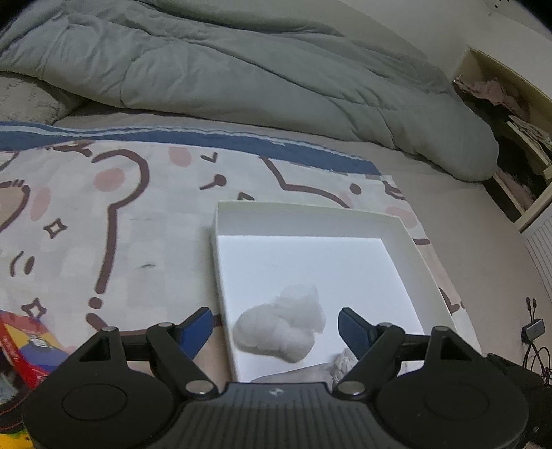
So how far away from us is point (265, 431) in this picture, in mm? 45 mm
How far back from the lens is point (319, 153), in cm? 49 cm
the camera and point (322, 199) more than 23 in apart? no
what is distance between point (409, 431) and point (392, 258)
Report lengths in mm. 365 mm
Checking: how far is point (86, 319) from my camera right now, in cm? 19 cm
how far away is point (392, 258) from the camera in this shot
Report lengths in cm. 37 cm
